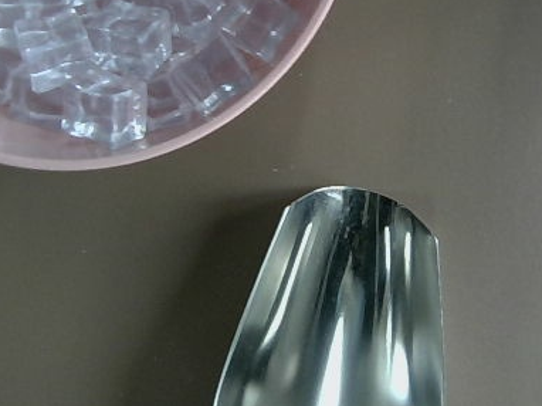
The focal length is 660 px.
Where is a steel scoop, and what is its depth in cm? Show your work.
Position in the image: (331, 389)
Endpoints: (236, 334), (441, 334)
Size in the image = 441 - 236 = 205 px
True size: about 9.2 cm
Distance from the camera = focal length * true size / size in the image = 660 * 9.2 / 205 = 29.6 cm
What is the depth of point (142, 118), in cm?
25.1
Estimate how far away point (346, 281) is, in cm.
29.9
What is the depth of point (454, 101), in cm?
31.4
